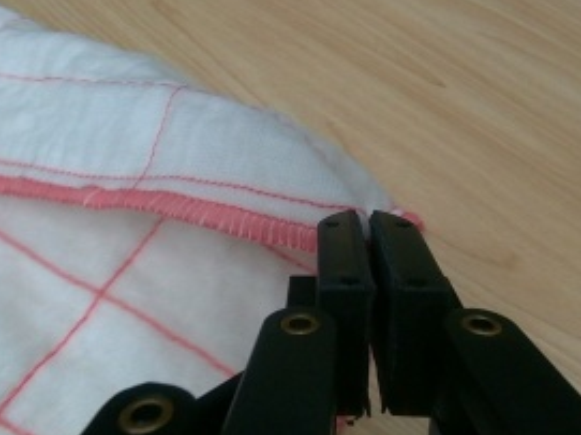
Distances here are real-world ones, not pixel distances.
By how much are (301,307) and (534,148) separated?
0.176 meters

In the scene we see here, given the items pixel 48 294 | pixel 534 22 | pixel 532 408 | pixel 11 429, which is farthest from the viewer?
pixel 534 22

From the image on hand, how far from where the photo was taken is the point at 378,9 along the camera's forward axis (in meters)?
0.250

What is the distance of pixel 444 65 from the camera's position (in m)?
0.230

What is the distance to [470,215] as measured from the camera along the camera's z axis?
0.187m

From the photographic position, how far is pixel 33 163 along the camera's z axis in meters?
0.175

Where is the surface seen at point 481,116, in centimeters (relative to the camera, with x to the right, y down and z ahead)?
(9.0, -4.7, 21.5)

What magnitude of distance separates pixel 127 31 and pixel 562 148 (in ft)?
0.703

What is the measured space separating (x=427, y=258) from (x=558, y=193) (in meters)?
0.143

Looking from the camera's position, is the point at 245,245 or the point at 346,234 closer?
the point at 346,234

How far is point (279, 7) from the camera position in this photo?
0.812ft

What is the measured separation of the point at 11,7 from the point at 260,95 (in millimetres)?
135

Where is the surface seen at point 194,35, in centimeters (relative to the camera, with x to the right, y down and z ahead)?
(-4.7, -9.0, 23.5)

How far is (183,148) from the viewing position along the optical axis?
15.9 cm

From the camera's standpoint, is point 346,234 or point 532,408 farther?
point 346,234

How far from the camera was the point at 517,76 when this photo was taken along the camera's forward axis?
0.750ft

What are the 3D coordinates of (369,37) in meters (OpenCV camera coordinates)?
(0.041, -0.092, 0.238)

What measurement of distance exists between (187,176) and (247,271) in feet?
0.125

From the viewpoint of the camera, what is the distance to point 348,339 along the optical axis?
0.076m

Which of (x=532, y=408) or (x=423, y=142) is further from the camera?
(x=423, y=142)

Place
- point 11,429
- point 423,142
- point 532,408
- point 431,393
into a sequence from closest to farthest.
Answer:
point 532,408
point 431,393
point 11,429
point 423,142

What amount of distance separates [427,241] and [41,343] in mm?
138

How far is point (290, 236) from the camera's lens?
130mm
